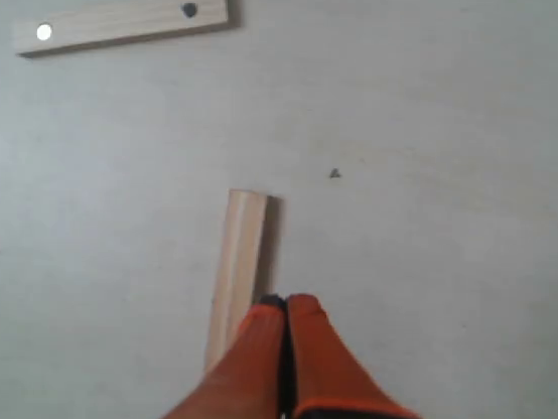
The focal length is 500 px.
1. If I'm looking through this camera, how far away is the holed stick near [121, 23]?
About 240 mm.
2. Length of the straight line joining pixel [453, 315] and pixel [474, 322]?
About 9 mm.
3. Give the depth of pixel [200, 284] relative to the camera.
About 230 mm.
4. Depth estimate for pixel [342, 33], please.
About 219 mm.
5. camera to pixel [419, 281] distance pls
About 210 mm.
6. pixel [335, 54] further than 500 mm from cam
No.
